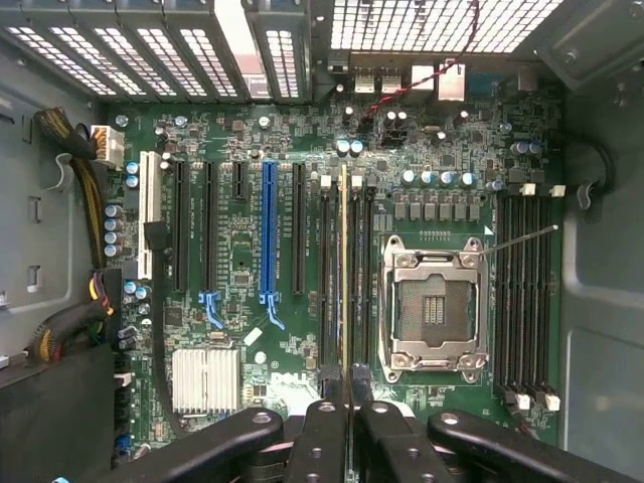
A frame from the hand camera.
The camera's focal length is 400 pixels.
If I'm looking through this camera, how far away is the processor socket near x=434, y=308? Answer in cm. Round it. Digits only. 28
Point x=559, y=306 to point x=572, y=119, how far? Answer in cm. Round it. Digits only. 13
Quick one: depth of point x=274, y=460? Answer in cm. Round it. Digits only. 9
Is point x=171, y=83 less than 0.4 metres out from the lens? Yes
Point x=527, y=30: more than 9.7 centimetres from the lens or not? Yes
